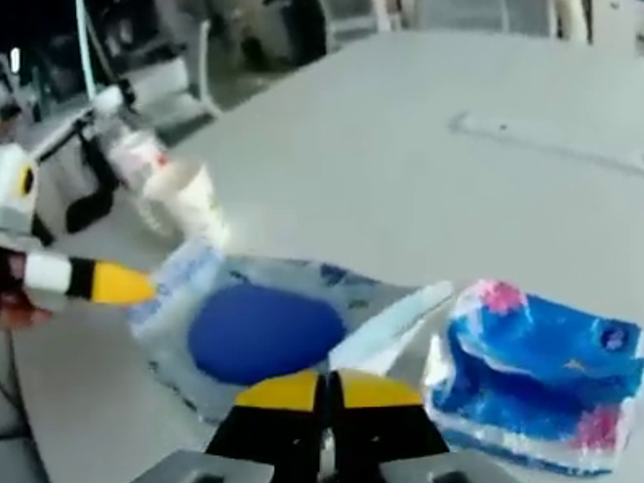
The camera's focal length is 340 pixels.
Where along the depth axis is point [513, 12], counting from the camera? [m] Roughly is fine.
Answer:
Around 0.73 metres.
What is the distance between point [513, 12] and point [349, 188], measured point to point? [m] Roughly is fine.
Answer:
Approximately 0.89 metres.
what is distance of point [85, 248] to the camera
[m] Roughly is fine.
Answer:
Somewhere near 0.40 metres.
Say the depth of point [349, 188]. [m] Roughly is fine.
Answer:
Point [349, 188] sits about 0.35 metres away.
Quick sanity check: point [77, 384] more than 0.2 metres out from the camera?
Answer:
Yes
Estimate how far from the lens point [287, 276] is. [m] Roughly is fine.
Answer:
Its depth is about 0.26 metres.
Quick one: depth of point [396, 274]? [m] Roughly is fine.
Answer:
0.26 metres from the camera.
